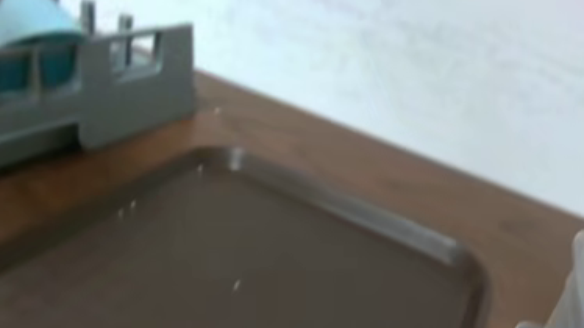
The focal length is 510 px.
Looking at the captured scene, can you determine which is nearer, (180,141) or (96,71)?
(96,71)

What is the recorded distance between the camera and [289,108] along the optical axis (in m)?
0.664

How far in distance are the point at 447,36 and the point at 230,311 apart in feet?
1.288

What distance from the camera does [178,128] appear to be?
556mm

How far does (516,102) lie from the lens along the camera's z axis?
0.547 meters

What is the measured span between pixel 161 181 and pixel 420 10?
0.335 meters

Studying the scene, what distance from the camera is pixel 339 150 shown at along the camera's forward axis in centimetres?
58.4

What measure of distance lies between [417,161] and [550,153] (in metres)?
0.151

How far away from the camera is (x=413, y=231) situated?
0.438 m

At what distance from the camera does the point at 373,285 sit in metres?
0.380

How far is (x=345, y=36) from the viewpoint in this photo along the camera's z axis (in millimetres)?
614

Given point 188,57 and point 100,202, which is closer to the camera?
point 100,202

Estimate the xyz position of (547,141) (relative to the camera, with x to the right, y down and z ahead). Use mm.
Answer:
(287, -26, 543)

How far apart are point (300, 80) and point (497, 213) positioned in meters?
0.296

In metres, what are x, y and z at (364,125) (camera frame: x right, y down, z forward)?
(0.093, -0.048, 0.640)

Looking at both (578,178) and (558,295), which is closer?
(558,295)

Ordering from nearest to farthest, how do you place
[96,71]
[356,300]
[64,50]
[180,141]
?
[356,300] < [64,50] < [96,71] < [180,141]

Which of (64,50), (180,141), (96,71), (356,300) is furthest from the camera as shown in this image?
(180,141)

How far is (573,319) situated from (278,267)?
0.675ft

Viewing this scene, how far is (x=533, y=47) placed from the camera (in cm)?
52.1

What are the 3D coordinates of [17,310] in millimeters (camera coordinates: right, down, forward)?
(-158, 85, 308)

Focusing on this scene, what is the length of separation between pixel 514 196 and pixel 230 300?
0.378m

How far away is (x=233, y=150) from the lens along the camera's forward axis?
0.503 m
